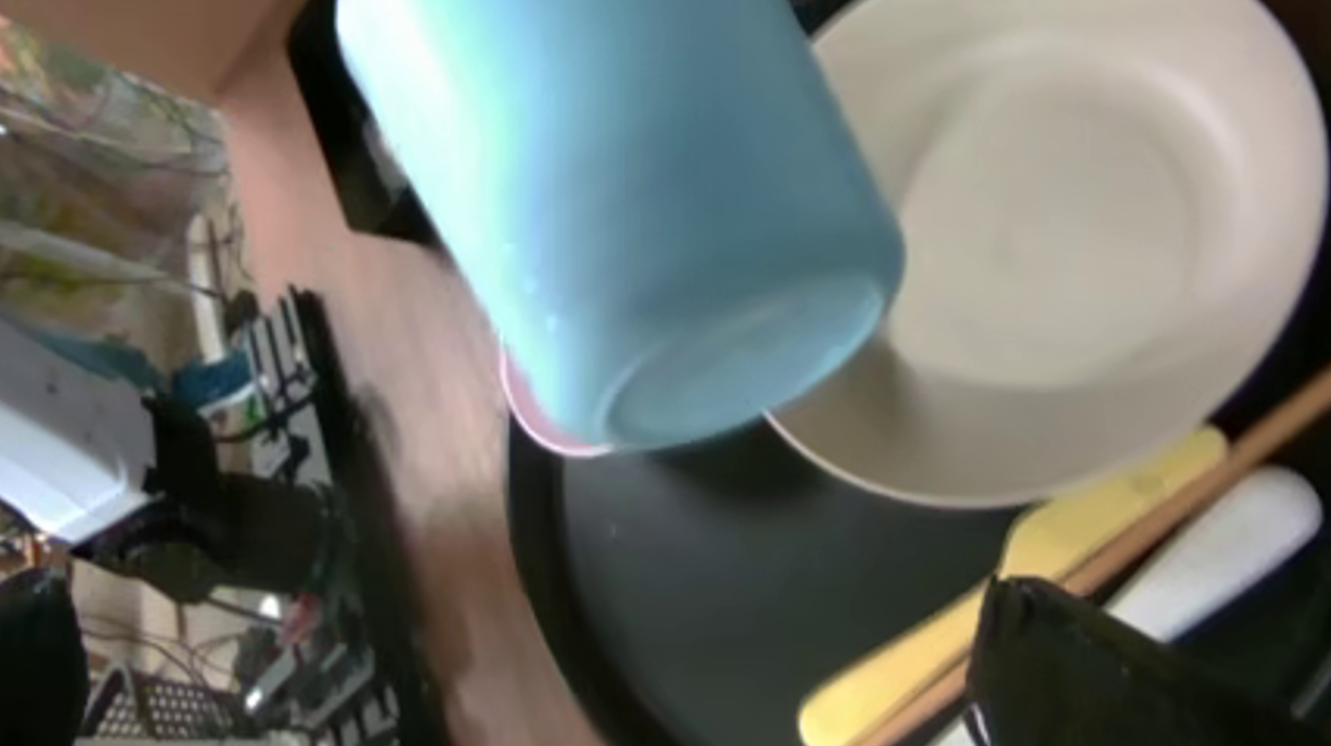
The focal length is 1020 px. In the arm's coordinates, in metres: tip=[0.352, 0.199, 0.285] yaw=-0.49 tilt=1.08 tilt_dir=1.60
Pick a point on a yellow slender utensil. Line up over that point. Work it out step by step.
Yellow slender utensil: pixel (1063, 525)
Where the gripper would land: (1241, 702)
Gap right in the picture ~ -0.035 m
Gap up in the picture ~ 0.054 m
Picture right, in the arm's axes = (cos(yaw), sin(yaw)) = (cos(-0.49), sin(-0.49)) = (0.882, -0.471)
Picture up, in the arm's axes = (-sin(yaw), cos(yaw)) = (0.471, 0.882)
Move = gap right * picture right + gap up * picture up = -0.035 * (0.882, -0.471) + 0.054 * (0.471, 0.882) = (-0.005, 0.064) m
Goal = tip + move = (0.352, 0.199) + (-0.005, 0.064) = (0.347, 0.263) m
Length of the move = sqrt((-0.005)**2 + 0.064**2) = 0.064 m
Already lined up (within 0.02 m)? 0.064 >= 0.02, so no
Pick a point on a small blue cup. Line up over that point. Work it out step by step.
Small blue cup: pixel (573, 39)
Where the gripper would land: (1241, 702)
Gap right in the picture ~ -0.005 m
Gap up in the picture ~ 0.078 m
Picture right, in the arm's axes = (cos(yaw), sin(yaw)) = (cos(-0.49), sin(-0.49)) = (0.882, -0.471)
Picture up, in the arm's axes = (-sin(yaw), cos(yaw)) = (0.471, 0.882)
Move = gap right * picture right + gap up * picture up = -0.005 * (0.882, -0.471) + 0.078 * (0.471, 0.882) = (0.032, 0.071) m
Goal = tip + move = (0.352, 0.199) + (0.032, 0.071) = (0.384, 0.270) m
Length of the move = sqrt(0.032**2 + 0.071**2) = 0.078 m
Already lined up (within 0.02 m)? 0.078 >= 0.02, so no
